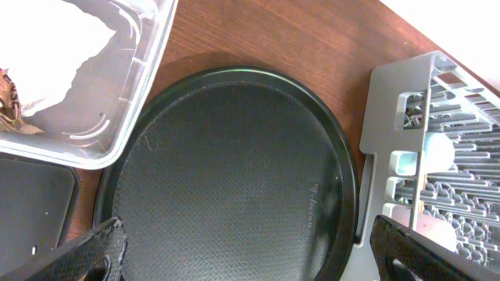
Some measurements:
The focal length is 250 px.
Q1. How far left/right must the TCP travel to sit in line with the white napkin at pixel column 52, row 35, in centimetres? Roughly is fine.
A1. left 18 centimetres

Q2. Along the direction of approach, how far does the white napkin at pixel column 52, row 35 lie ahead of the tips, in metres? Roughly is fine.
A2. 0.17 metres

